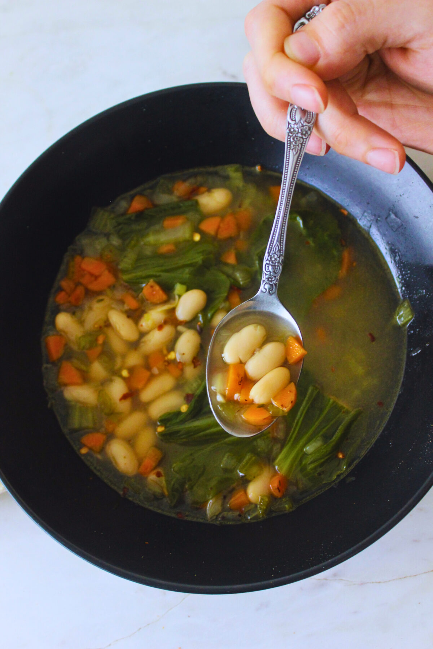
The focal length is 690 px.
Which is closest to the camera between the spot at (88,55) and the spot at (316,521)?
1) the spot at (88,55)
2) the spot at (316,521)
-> 2) the spot at (316,521)
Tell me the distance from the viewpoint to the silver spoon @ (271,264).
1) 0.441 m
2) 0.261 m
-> 2) 0.261 m
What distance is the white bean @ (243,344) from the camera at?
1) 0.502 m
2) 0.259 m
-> 2) 0.259 m
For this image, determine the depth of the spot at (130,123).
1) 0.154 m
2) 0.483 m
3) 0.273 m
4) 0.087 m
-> 3) 0.273 m
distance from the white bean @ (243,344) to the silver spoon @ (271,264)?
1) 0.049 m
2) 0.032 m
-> 2) 0.032 m
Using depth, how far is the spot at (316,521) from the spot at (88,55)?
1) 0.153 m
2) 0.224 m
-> 2) 0.224 m
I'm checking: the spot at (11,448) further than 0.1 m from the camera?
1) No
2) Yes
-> 2) Yes
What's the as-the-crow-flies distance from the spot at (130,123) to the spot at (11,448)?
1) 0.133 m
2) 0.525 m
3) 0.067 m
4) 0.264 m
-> 1) 0.133 m
